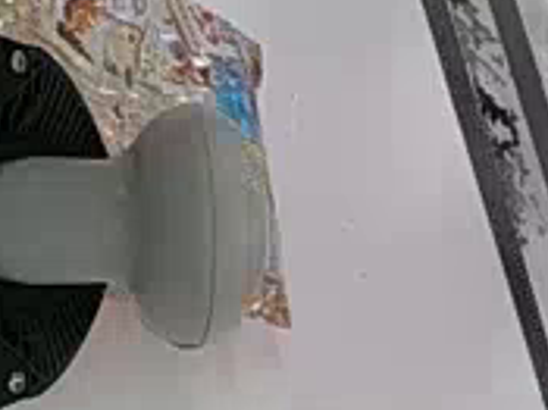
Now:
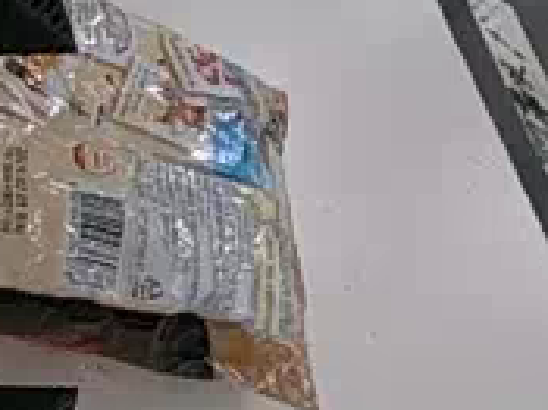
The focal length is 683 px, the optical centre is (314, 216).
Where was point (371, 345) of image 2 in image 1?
[329, 274]
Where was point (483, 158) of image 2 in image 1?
[430, 95]
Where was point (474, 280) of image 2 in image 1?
[414, 213]
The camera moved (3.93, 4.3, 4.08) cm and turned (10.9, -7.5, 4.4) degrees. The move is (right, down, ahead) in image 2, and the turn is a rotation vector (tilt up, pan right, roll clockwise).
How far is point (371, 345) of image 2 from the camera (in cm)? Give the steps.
Match in image 1: (329, 274)
Lens distortion: small
Without the rotation = (329, 274) rotated by (-10.9, 7.5, -4.4) degrees = (431, 405)
Shift in x = 431 - 371 = 60 px
Pixels from centre = 431 - 314 = 117 px
Depth = (focal length * move right - pixels from centre * move ahead) / shift = (683 * 3.93 - 117 * 4.08) / 60 = (2684.19 - 477.36) / 60 = 2206.83 / 60 = 36.8 cm
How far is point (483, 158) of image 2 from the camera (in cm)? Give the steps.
Match in image 1: (430, 95)
Lens distortion: small
Without the rotation = (430, 95) rotated by (-10.9, 7.5, -4.4) degrees = (517, 212)
Shift in y = 212 - 158 = 54 px
Pixels from centre = 212 - 216 = -4 px
Depth = (focal length * move down - pixels from centre * move ahead) / shift = (683 * 4.3 - (-4) * 4.08) / 54 = (2936.9 - (-16.32)) / 54 = 2953.22 / 54 = 54.7 cm
